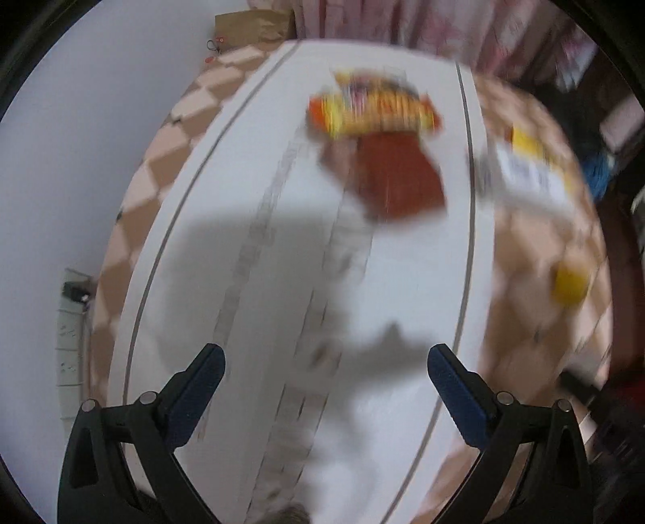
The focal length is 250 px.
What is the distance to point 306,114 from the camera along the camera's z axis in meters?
0.182

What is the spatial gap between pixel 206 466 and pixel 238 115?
287 millimetres

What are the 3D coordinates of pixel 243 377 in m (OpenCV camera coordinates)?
(-0.048, 0.062, 0.133)

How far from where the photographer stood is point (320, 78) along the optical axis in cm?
19.7

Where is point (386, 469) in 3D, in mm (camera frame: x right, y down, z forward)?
(39, 124, 116)

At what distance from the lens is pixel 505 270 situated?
145mm

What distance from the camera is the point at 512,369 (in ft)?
0.421

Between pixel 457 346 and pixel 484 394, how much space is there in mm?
76

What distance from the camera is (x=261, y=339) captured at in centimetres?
13.9

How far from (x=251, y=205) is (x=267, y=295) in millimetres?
64

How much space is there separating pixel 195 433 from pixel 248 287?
10.9cm

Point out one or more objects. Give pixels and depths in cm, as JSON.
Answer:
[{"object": "dark red wrapper", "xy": [396, 179], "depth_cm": 13.4}, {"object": "white sheet", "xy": [281, 249], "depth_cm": 15.2}, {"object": "yellow-and-orange snack wrapper", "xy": [373, 108], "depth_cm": 15.6}]

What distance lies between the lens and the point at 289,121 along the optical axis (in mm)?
180

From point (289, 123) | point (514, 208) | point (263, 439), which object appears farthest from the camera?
point (289, 123)

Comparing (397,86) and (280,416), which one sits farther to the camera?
(397,86)

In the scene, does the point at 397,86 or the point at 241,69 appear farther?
the point at 241,69

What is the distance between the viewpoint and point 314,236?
0.154 metres

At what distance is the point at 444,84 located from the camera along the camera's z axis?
0.198m
